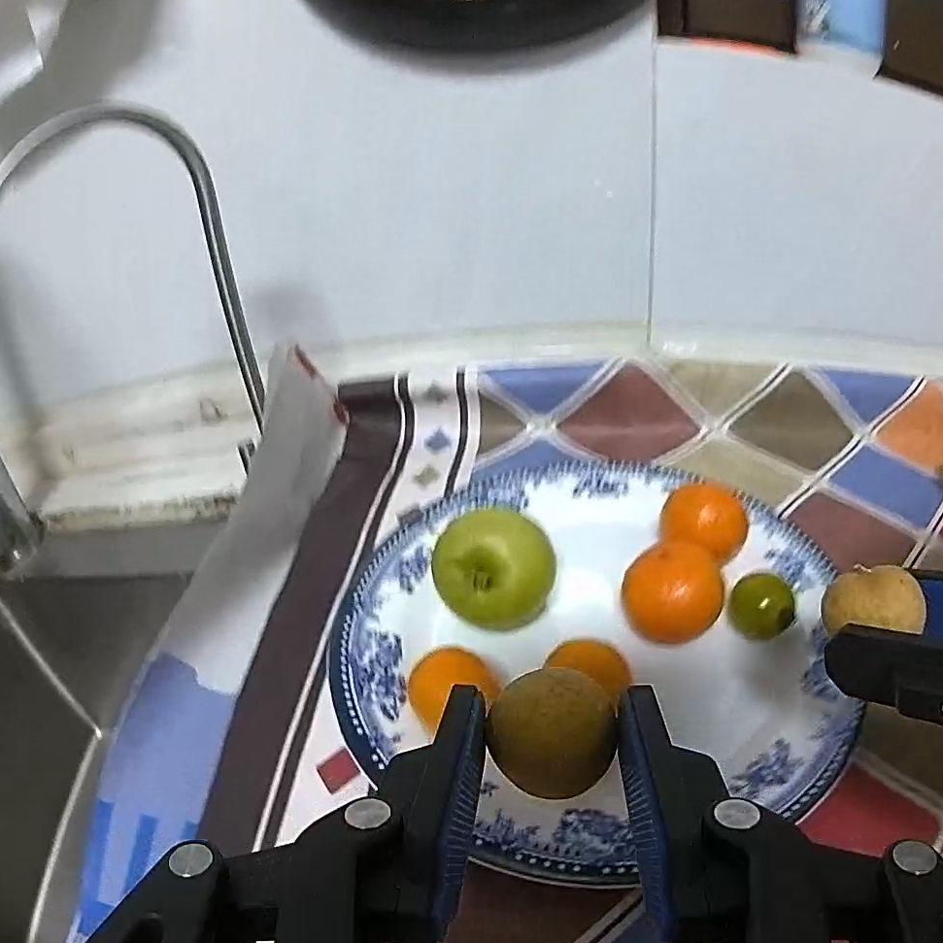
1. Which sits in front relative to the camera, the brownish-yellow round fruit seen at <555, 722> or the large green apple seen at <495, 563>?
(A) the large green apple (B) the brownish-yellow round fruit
(B)
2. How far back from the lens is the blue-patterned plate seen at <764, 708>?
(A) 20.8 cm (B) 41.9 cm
(A)
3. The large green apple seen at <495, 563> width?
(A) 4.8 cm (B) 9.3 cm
(A)
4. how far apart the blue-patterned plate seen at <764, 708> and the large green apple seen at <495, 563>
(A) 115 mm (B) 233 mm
(A)
